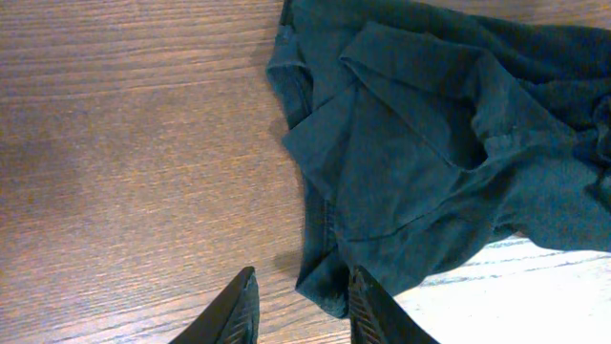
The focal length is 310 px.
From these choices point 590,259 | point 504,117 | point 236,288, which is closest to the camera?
point 236,288

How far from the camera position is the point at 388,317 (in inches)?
2.48

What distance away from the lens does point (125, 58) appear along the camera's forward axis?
0.200 meters

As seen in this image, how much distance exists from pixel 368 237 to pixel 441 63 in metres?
0.124

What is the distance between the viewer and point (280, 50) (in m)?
0.205

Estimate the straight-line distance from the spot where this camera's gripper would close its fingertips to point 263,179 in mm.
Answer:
118

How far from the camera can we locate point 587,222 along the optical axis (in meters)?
0.212

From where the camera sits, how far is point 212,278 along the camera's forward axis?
7.84 inches

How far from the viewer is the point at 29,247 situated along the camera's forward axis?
189 millimetres

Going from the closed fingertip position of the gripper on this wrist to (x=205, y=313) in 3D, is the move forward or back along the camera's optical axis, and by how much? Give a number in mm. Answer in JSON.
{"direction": "back", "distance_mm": 30}

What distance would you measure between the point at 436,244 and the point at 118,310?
207 mm

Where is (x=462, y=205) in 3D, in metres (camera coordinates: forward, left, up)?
(0.206, -0.104, -0.022)

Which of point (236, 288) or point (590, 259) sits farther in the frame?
point (590, 259)

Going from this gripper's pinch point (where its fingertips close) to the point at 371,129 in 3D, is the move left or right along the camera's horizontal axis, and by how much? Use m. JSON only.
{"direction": "right", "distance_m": 0.044}

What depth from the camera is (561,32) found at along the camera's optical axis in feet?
0.734

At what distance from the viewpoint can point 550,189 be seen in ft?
0.693

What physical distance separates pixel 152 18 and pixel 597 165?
0.324 metres

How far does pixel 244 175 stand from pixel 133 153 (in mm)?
72

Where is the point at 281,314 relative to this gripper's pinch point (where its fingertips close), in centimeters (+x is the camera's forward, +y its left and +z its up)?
(10.8, 1.6, -5.9)

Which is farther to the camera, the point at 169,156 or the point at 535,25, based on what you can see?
the point at 535,25

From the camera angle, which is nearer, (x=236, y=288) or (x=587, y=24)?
(x=236, y=288)

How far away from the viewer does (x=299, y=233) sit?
8.13 inches

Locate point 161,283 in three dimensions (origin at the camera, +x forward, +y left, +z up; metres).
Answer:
(0.196, 0.092, -0.070)

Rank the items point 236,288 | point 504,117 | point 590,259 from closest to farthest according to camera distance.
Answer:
1. point 236,288
2. point 504,117
3. point 590,259

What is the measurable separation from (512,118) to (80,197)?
276 millimetres

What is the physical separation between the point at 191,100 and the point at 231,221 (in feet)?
0.273

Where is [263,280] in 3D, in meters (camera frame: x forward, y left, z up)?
(0.203, 0.028, -0.070)
